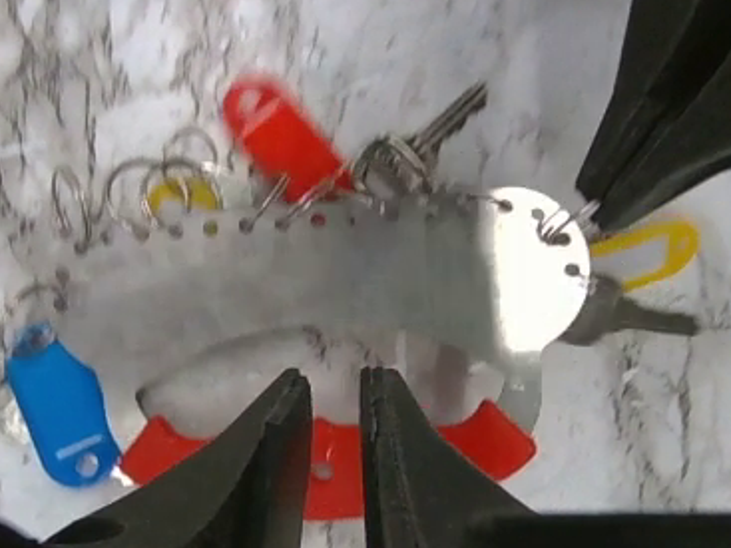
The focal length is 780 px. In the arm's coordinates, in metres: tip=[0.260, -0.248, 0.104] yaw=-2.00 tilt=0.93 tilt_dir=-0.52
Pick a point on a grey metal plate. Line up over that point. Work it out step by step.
Grey metal plate: pixel (345, 272)
Spot straight below the gripper: (312, 367)
Error right in the picture ≈ 0.007 m
Error up in the picture ≈ 0.027 m
Picture right, in the arm's axes = (cos(yaw), sin(yaw)) = (cos(-2.00), sin(-2.00)) = (-0.416, -0.909)
Picture up, in the arm's axes = (-sin(yaw), cos(yaw)) = (0.909, -0.416)
Move = error right · picture right + error up · picture up = 0.007 · (-0.416, -0.909) + 0.027 · (0.909, -0.416) = (0.022, -0.018) m
New position = tip + move = (0.260, -0.248) + (0.022, -0.018) = (0.282, -0.266) m
Length of the move = √(0.022² + (-0.018)²) = 0.028 m
Already lined up (within 0.02 m)? 0.028 ≥ 0.02, so no
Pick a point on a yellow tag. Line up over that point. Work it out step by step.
Yellow tag: pixel (650, 250)
Spot straight below the gripper: (312, 367)
Error right in the picture ≈ 0.110 m
Error up in the picture ≈ 0.037 m
Picture right, in the arm's axes = (cos(yaw), sin(yaw)) = (cos(-2.00), sin(-2.00)) = (-0.416, -0.909)
Picture up, in the arm's axes = (-sin(yaw), cos(yaw)) = (0.909, -0.416)
Move = error right · picture right + error up · picture up = 0.110 · (-0.416, -0.909) + 0.037 · (0.909, -0.416) = (-0.012, -0.115) m
New position = tip + move = (0.260, -0.248) + (-0.012, -0.115) = (0.248, -0.363) m
Length of the move = √((-0.012)² + (-0.115)²) = 0.116 m
Already lined up (within 0.02 m)? 0.116 ≥ 0.02, so no
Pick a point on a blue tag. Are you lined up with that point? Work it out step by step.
Blue tag: pixel (56, 413)
Spot straight below the gripper: (312, 367)
Error right in the picture ≈ -0.074 m
Error up in the picture ≈ -0.012 m
Picture right, in the arm's axes = (cos(yaw), sin(yaw)) = (cos(-2.00), sin(-2.00)) = (-0.416, -0.909)
Picture up, in the arm's axes = (-sin(yaw), cos(yaw)) = (0.909, -0.416)
Move = error right · picture right + error up · picture up = -0.074 · (-0.416, -0.909) + (-0.012) · (0.909, -0.416) = (0.020, 0.072) m
New position = tip + move = (0.260, -0.248) + (0.020, 0.072) = (0.280, -0.176) m
Length of the move = √(0.020² + 0.072²) = 0.075 m
Lined up (within 0.02 m)? 0.075 ≥ 0.02, so no
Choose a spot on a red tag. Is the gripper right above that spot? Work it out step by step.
Red tag: pixel (283, 138)
Spot straight below the gripper: (312, 367)
Error right in the picture ≈ -0.009 m
Error up in the picture ≈ 0.068 m
Picture right, in the arm's axes = (cos(yaw), sin(yaw)) = (cos(-2.00), sin(-2.00)) = (-0.416, -0.909)
Picture up, in the arm's axes = (-sin(yaw), cos(yaw)) = (0.909, -0.416)
Move = error right · picture right + error up · picture up = -0.009 · (-0.416, -0.909) + 0.068 · (0.909, -0.416) = (0.066, -0.020) m
New position = tip + move = (0.260, -0.248) + (0.066, -0.020) = (0.326, -0.268) m
Length of the move = √(0.066² + (-0.020)²) = 0.069 m
Lined up (within 0.02 m)? 0.069 ≥ 0.02, so no
